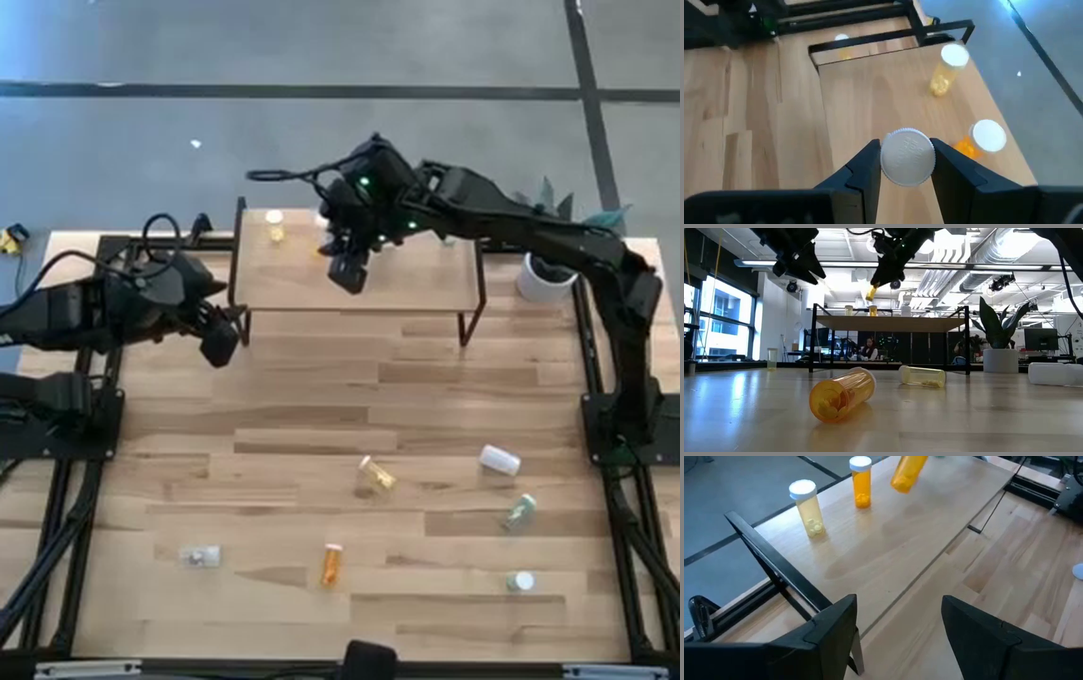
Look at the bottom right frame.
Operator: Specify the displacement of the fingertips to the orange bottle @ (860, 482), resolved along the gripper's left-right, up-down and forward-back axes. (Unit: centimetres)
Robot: Left 4.1 cm, up 7.2 cm and forward 17.8 cm.
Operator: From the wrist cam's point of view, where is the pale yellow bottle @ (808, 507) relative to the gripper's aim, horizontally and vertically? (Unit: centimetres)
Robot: Left 9.1 cm and up 4.5 cm.
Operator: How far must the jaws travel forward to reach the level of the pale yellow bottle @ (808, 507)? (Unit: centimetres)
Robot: 12.6 cm.
